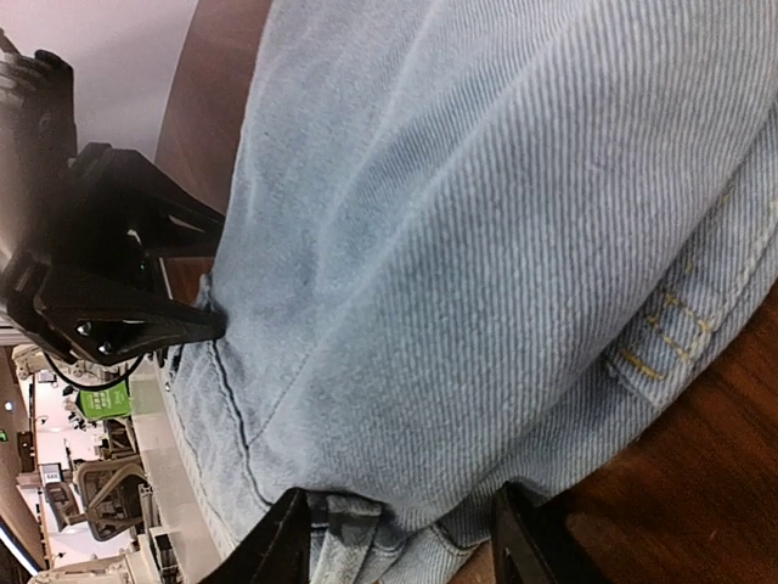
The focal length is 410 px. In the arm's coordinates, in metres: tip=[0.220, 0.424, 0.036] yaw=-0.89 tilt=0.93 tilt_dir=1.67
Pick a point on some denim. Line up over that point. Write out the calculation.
Denim: at (503, 213)
Where the gripper would land: (401, 510)
Error right in the picture ≈ 0.036 m
Error up in the picture ≈ 0.065 m
Picture right, in the arm's axes = (cos(yaw), sin(yaw)) = (cos(-0.89), sin(-0.89)) = (0.629, -0.777)
Picture up, in the arm's axes = (-sin(yaw), cos(yaw)) = (0.777, 0.629)
Move = error right × picture right + error up × picture up = 0.036 × (0.629, -0.777) + 0.065 × (0.777, 0.629) = (0.073, 0.013) m
New position = tip + move = (0.220, 0.424) + (0.073, 0.013) = (0.293, 0.437) m
Distance to move = √(0.073² + 0.013²) = 0.074 m
Lined up before moving (within 0.02 m)? 0.074 ≥ 0.02, so no
